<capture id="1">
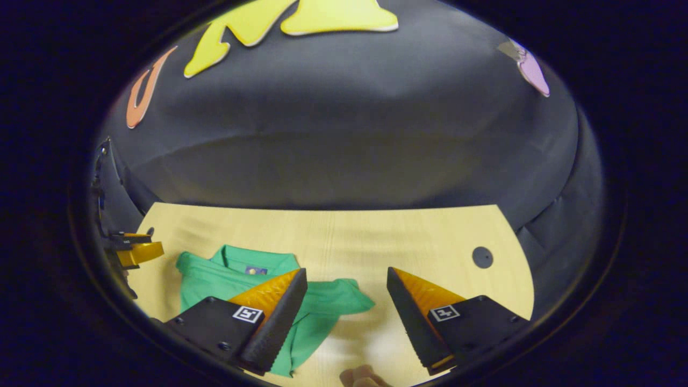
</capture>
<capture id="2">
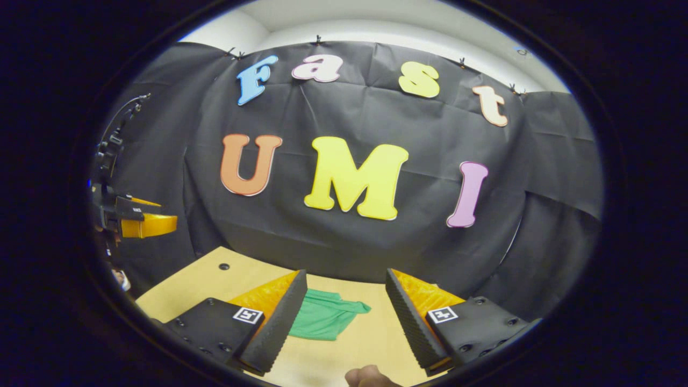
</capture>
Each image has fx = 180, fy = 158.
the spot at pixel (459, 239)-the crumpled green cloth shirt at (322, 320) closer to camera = The crumpled green cloth shirt at (322, 320)
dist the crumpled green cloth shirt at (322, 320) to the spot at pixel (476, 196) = 789 mm
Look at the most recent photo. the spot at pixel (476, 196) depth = 572 mm
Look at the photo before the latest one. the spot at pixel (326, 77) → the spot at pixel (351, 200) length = 240 mm
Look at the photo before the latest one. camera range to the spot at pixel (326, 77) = 155 mm
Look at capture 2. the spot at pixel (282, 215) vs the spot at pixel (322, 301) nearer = The spot at pixel (322, 301)
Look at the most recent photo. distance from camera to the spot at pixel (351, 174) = 611 mm
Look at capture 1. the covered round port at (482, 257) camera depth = 217 mm
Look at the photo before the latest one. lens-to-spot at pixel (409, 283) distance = 108 mm
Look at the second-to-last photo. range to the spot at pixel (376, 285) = 210 mm
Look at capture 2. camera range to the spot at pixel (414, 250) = 635 mm
